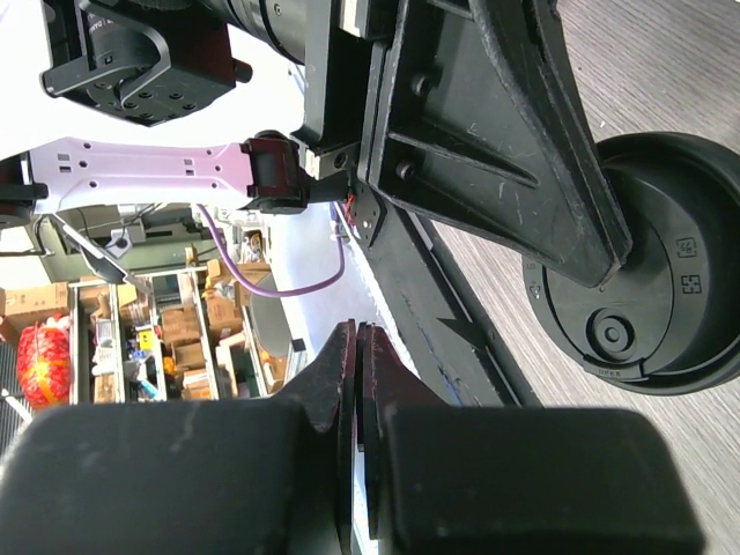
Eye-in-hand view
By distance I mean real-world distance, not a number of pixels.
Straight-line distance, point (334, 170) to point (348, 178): 420 millimetres.
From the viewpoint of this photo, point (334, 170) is 154 millimetres away.
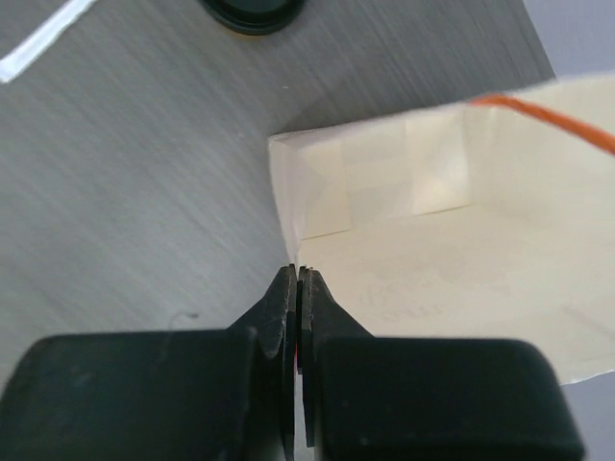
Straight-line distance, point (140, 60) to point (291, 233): 217 millimetres.
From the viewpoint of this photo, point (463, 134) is 407 millimetres away.
